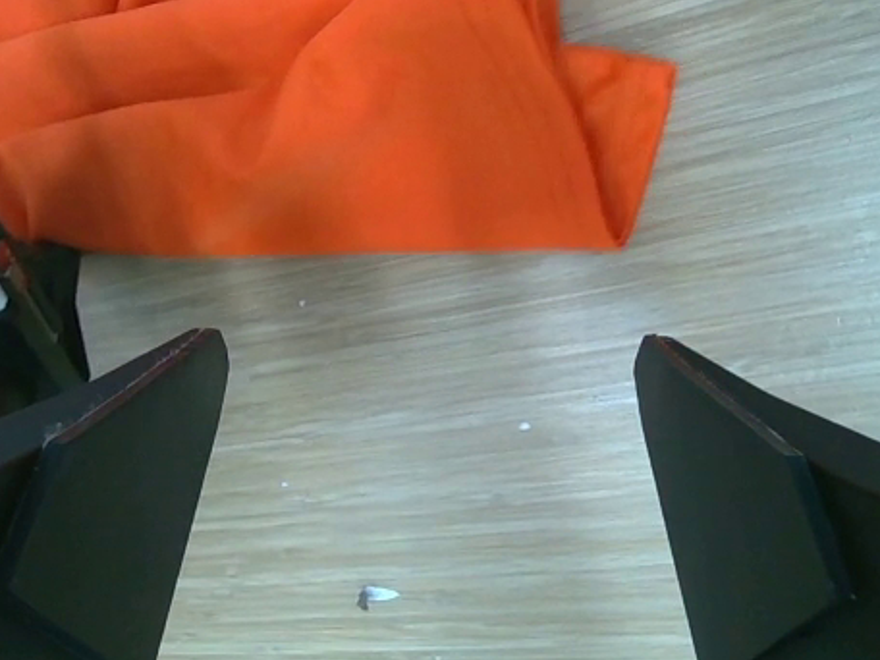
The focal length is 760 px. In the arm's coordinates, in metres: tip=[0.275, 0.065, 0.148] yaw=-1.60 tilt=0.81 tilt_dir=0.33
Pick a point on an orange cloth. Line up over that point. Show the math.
Orange cloth: at (288, 47)
Spot straight below the gripper: (557, 259)
Gap right in the image ≈ -0.098 m
Gap up in the image ≈ 0.076 m
Image right, in the arm's axes = (cos(yaw), sin(yaw)) = (cos(-1.60), sin(-1.60)) = (-0.029, -1.000)
Image up, in the arm's axes = (-sin(yaw), cos(yaw)) = (1.000, -0.029)
Move = gap right × image right + gap up × image up = -0.098 × (-0.029, -1.000) + 0.076 × (1.000, -0.029) = (0.079, 0.096) m
Target = tip + move = (0.275, 0.065) + (0.079, 0.096) = (0.354, 0.161) m
Length of the move = √(0.079² + 0.096²) = 0.124 m
Already lined up (within 0.02 m)? 0.124 ≥ 0.02, so no
